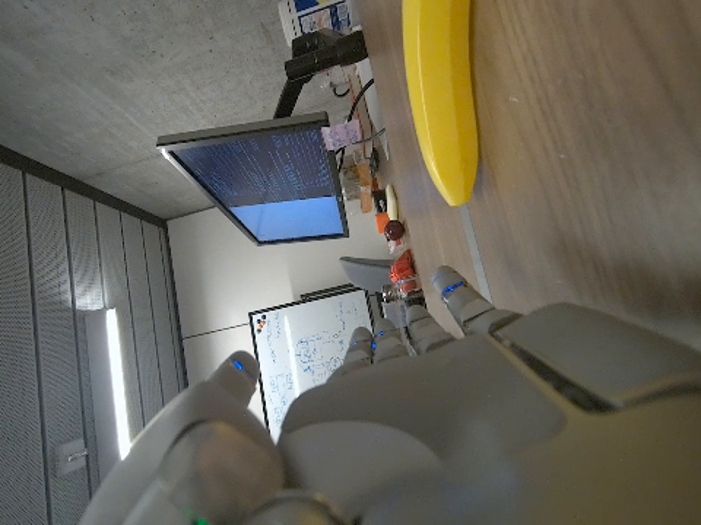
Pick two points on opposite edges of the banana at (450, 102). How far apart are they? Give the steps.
Actual size ~ 3.7 cm
Opposite edges: (410, 104), (474, 101)
Apparent size = sqrt((474 - 410)**2 + (104 - 101)**2) = 64 px
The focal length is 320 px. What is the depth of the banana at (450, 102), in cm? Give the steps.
Distance = focal length * actual size / apparent size = 320 * 3.7 / 64 = 18.5 cm
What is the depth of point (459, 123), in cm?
19.4
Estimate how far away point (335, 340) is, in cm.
194.3
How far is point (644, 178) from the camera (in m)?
0.10
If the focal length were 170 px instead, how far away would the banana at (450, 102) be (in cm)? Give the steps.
Distance = focal length * actual size / apparent size = 170 * 3.7 / 64 = 9.8 cm
